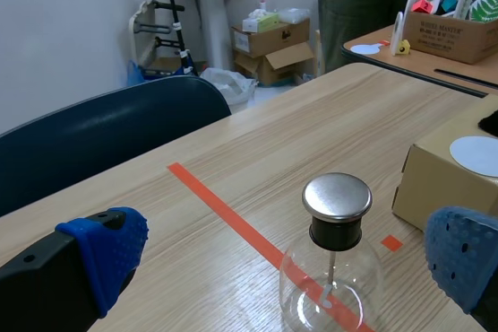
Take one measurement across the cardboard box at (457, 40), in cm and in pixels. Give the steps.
Real size ≈ 8.2 cm
Edge pixels: (457, 60), (458, 19)
Apparent size = √((458 − 457)² + (60 − 19)²) = 41 px
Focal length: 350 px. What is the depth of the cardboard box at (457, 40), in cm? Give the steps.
Distance = focal length × real size / apparent size = 350 × 8.2 / 41 = 70.0 cm
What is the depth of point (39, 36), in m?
1.360
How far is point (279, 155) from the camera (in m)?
0.555
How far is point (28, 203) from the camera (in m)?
0.516
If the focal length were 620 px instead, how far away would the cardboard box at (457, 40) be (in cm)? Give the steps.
Distance = focal length × real size / apparent size = 620 × 8.2 / 41 = 124.0 cm
